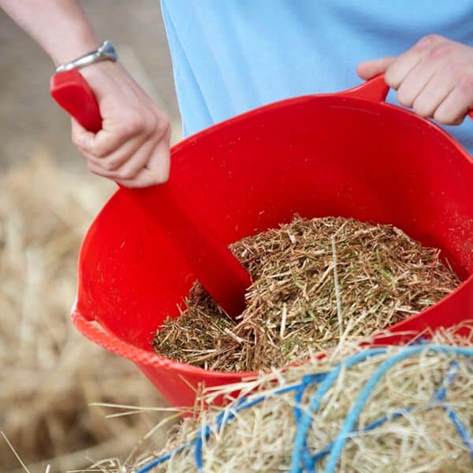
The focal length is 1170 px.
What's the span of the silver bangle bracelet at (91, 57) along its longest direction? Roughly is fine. ~6 cm
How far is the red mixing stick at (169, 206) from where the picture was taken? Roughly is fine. ~117 cm
